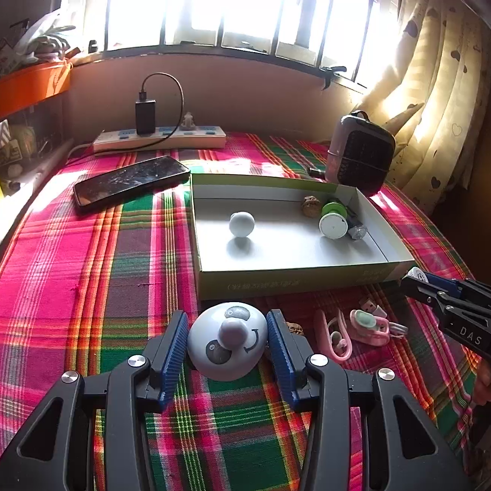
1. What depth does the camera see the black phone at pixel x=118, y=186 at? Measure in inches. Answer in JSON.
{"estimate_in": 10.5}
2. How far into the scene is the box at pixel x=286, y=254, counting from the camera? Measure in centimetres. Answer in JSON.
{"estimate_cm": 22.9}
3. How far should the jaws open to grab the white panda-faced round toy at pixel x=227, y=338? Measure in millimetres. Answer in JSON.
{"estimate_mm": 38}
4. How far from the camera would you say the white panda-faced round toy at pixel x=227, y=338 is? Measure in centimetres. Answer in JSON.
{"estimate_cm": 10.0}
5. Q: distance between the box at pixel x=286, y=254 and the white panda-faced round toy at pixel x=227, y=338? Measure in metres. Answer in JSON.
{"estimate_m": 0.147}
